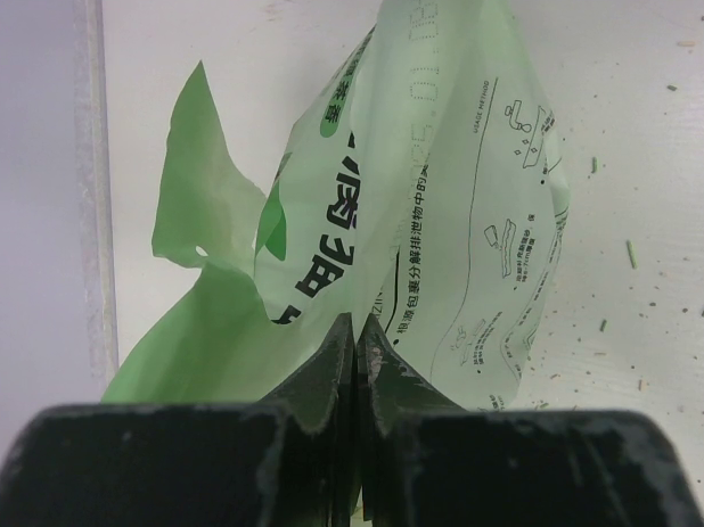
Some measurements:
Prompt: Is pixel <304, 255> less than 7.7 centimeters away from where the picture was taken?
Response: no

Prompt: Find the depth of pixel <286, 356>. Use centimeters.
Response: 17.4 centimeters

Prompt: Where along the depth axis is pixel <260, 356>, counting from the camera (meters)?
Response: 0.174 meters

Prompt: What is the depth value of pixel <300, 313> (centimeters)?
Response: 18.3 centimeters

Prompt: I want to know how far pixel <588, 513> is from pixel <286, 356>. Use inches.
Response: 6.0 inches

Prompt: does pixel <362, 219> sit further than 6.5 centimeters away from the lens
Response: yes

